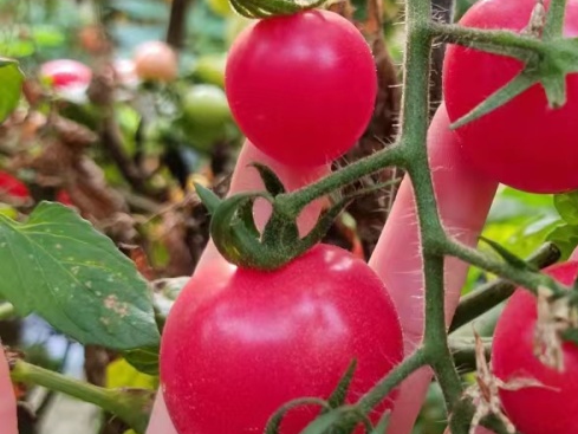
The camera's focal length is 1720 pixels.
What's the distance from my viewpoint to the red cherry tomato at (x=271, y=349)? 244 millimetres
